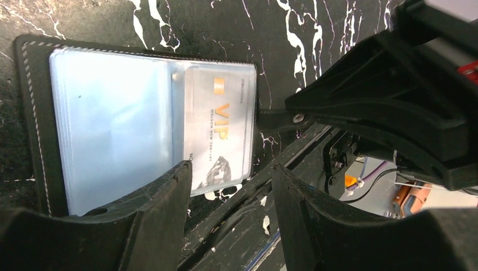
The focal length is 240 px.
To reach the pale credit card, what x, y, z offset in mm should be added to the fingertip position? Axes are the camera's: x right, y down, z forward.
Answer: (-8, -51, 27)
